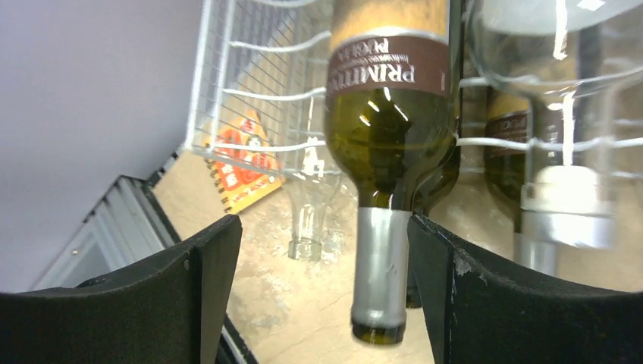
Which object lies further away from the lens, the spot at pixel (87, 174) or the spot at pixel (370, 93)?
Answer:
The spot at pixel (87, 174).
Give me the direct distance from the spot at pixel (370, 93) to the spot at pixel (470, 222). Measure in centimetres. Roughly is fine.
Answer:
19 centimetres.
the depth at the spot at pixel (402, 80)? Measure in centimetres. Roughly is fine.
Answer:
15 centimetres.
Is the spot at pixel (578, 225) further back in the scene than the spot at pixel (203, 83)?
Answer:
No.
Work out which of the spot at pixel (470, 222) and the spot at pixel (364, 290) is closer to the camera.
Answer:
The spot at pixel (364, 290).
